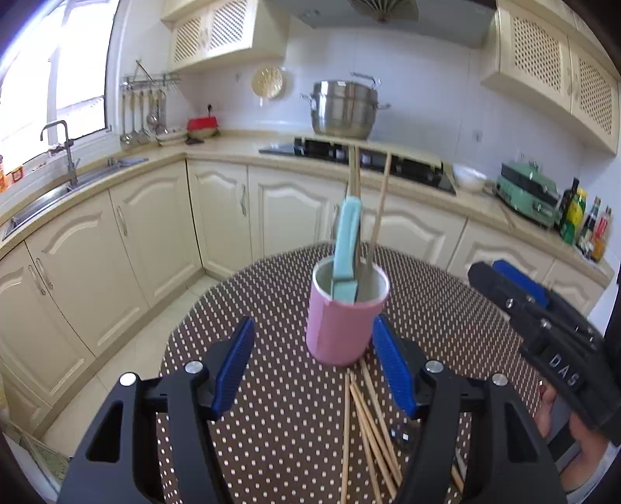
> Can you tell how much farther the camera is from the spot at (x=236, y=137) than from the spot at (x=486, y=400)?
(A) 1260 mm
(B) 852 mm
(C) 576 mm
(A)
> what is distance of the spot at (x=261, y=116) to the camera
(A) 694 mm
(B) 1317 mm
(B)
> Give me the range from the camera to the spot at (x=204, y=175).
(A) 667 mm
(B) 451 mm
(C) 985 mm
(C)
